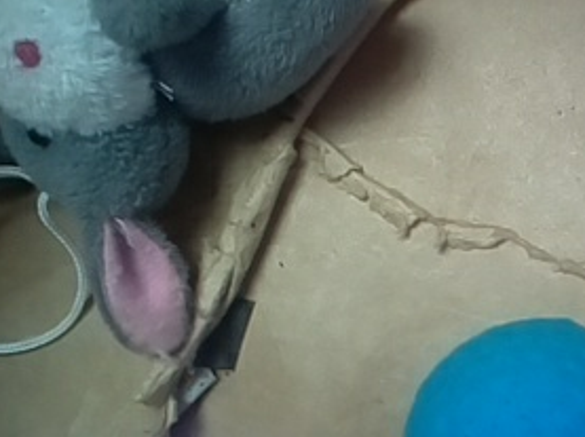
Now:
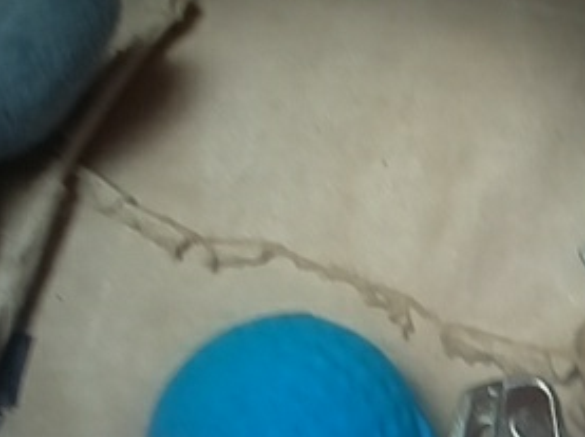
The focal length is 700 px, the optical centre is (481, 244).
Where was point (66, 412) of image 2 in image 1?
[284, 382]
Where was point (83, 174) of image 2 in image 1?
[310, 138]
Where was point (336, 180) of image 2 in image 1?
[576, 168]
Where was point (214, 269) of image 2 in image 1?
[442, 250]
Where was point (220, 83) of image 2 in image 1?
[457, 53]
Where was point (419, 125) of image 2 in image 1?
out of view
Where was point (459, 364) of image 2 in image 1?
out of view
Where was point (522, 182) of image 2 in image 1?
out of view
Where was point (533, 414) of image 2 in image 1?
out of view
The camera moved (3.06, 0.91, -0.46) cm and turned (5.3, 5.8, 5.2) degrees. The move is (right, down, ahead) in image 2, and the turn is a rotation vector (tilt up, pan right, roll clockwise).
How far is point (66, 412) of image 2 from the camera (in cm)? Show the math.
Same point in image 1: (284, 382)
Lens distortion: too large to triangulate
Depth by eye ≈ 12.4 cm
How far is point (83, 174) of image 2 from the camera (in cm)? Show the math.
Same point in image 1: (310, 138)
Lens distortion: too large to triangulate
Depth by eye ≈ 13.0 cm
